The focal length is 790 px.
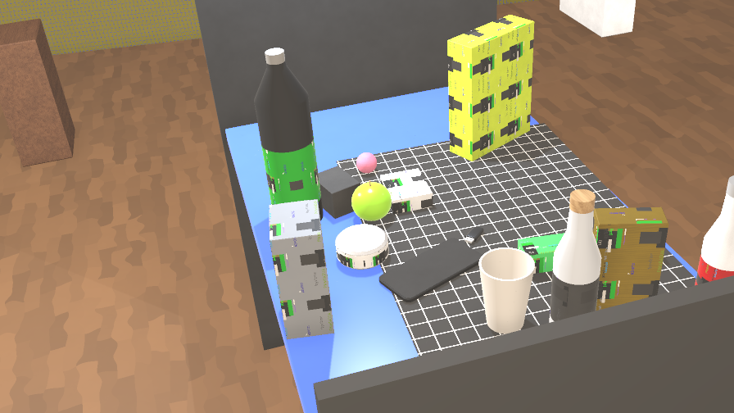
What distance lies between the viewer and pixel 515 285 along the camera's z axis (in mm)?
1047

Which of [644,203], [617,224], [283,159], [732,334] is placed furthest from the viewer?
[644,203]

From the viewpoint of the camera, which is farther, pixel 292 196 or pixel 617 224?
pixel 292 196

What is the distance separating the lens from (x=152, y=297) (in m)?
2.283

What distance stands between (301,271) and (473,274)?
29.8 centimetres

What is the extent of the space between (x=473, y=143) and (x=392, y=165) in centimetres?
15.9

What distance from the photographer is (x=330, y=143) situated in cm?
161.9

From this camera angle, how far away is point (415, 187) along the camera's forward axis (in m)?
1.395

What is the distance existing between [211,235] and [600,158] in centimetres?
135.9

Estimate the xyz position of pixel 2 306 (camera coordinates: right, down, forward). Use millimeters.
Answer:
(-1066, 293, 2301)

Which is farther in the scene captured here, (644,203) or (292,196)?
(644,203)

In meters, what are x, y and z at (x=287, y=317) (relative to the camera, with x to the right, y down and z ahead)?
(-0.112, 0.156, 1.108)

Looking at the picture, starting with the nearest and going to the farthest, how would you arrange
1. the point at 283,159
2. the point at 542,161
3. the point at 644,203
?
1. the point at 283,159
2. the point at 542,161
3. the point at 644,203

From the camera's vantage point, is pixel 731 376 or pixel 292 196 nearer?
pixel 731 376

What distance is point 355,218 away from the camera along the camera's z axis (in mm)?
1381

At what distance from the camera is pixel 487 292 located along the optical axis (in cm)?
107.6

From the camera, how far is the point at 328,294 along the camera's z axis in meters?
1.095

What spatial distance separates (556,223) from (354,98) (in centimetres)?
61.9

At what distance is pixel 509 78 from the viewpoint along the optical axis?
149.1cm

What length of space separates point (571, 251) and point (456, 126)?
22.12 inches

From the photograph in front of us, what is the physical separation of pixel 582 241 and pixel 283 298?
0.409 m

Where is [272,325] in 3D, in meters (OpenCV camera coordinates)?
(-0.244, 0.307, 2.027)

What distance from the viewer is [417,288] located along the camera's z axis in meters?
1.193
